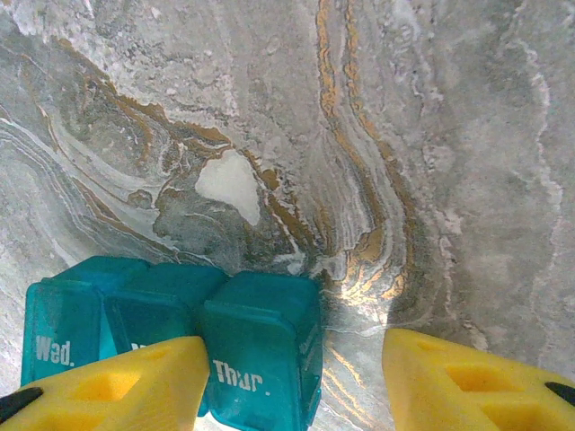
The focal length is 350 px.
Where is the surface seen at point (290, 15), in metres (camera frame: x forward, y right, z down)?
(0.078, 0.000, -0.045)

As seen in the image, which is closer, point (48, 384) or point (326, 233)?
point (48, 384)

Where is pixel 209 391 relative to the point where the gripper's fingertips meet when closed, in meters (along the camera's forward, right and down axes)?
(0.002, -0.023, 0.013)

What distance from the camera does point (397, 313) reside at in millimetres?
94

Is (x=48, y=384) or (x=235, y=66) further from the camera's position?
(x=235, y=66)

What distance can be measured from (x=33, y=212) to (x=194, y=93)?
0.288ft

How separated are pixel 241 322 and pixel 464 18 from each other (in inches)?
3.17

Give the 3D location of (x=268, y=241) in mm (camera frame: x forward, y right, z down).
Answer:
(100, -6, 7)

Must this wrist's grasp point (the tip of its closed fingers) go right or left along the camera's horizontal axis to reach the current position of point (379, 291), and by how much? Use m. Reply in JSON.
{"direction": "right", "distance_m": 0.023}

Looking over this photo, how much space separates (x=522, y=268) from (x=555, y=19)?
0.165 ft

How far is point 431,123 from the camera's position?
76 mm

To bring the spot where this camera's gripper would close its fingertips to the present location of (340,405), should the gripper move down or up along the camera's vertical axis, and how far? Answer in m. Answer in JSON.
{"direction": "down", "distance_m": 0.025}

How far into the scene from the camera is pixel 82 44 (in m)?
0.100

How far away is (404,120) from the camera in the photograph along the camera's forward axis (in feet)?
0.254

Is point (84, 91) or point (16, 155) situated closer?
point (84, 91)

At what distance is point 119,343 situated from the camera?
0.098 meters

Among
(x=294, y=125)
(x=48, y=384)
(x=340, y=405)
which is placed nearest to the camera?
(x=48, y=384)

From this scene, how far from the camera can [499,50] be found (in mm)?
67

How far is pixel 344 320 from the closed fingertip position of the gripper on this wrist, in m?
0.017

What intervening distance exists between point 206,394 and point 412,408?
5.4cm

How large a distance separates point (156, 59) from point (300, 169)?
4.9cm

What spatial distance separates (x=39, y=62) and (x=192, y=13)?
5.8cm

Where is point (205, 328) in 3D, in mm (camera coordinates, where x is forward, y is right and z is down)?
(89, -21, 29)

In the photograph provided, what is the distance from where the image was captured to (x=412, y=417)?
0.240 ft

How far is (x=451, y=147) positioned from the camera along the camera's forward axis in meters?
0.076

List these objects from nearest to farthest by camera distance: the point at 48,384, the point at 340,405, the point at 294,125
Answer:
the point at 48,384, the point at 294,125, the point at 340,405

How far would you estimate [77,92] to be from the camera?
4.16 inches
